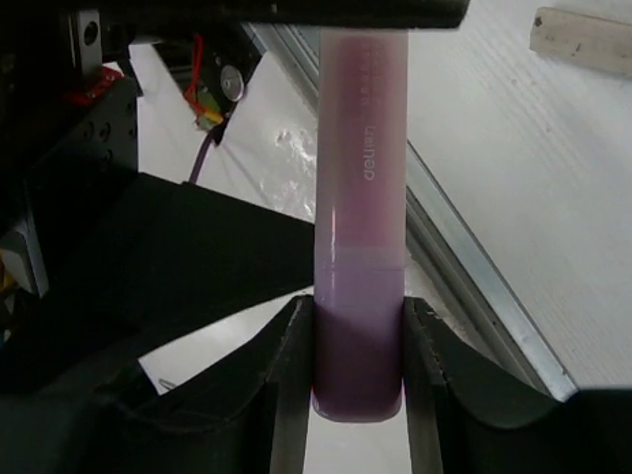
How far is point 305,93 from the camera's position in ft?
1.317

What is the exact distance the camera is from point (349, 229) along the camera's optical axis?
13.4 centimetres

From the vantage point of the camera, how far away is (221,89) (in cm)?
46.6

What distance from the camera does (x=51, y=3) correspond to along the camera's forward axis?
7.6 cm

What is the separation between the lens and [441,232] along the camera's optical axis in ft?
1.146

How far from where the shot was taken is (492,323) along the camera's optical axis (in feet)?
1.125

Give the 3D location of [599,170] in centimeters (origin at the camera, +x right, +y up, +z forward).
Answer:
(14.4, 3.3, 26.0)

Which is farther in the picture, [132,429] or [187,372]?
[187,372]

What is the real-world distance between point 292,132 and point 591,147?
233 mm

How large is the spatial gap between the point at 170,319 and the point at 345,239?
0.053 metres

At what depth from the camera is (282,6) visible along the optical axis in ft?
0.302

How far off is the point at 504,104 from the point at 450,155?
0.158 feet

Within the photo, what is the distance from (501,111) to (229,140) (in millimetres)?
272

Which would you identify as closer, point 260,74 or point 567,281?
point 567,281

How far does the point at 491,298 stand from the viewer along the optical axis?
0.337m

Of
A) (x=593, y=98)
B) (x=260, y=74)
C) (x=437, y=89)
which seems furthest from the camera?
(x=260, y=74)

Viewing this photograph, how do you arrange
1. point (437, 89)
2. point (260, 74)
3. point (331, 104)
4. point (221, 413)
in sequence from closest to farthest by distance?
point (221, 413) → point (331, 104) → point (437, 89) → point (260, 74)

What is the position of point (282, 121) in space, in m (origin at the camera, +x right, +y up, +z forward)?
(-0.026, 0.092, 0.431)

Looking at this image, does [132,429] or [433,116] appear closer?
[132,429]

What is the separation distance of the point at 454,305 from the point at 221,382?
0.969 feet

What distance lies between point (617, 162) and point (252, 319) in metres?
0.378

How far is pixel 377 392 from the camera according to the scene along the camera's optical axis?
0.420ft

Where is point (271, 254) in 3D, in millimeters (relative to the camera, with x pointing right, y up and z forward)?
(-13, -5, 168)
